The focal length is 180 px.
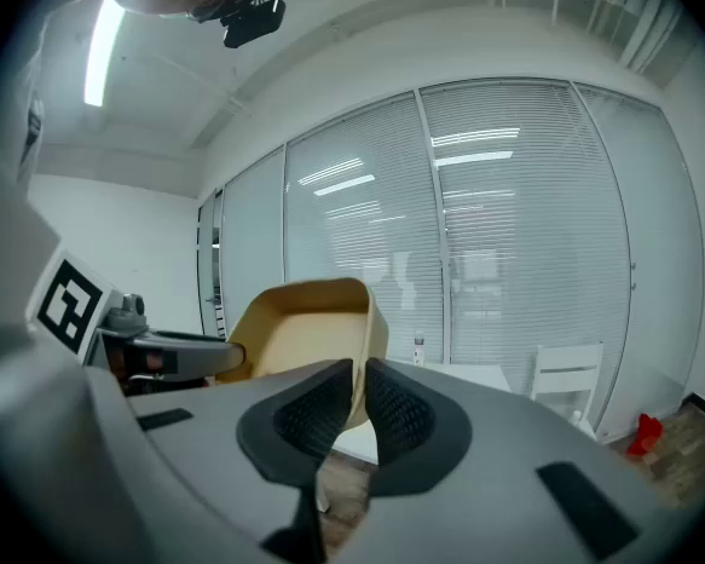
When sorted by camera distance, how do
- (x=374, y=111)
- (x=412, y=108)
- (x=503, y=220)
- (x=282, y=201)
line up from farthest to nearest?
(x=282, y=201), (x=374, y=111), (x=412, y=108), (x=503, y=220)

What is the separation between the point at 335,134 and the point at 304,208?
580mm

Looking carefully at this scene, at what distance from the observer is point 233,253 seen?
1679 millimetres

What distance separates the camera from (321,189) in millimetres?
1137

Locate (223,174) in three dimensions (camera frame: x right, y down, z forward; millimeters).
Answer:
(-1632, -1303, 1823)

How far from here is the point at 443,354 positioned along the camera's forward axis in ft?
2.683

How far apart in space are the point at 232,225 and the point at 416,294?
1.886 meters

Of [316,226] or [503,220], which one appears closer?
[503,220]

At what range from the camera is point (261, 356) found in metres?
0.185

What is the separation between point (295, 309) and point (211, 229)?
252.9 centimetres

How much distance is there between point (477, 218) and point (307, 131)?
54.25 inches

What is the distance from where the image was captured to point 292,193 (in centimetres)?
126.6

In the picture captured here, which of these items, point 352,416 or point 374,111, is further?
point 374,111

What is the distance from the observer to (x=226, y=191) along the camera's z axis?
5.860ft

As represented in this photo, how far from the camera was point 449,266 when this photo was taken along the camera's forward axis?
2.633ft

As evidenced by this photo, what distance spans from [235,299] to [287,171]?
1.312 meters

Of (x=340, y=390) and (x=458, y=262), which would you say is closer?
(x=340, y=390)

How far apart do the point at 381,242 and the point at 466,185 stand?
1.735 ft

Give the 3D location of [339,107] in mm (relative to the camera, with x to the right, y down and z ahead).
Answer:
(-123, -1297, 1037)

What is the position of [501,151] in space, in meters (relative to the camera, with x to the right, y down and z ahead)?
(0.745, -0.660, 0.628)

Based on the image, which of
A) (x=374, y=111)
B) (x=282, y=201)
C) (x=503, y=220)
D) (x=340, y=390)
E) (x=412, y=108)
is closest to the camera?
(x=340, y=390)

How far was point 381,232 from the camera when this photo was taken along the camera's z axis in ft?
3.135

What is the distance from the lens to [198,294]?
85.91 inches
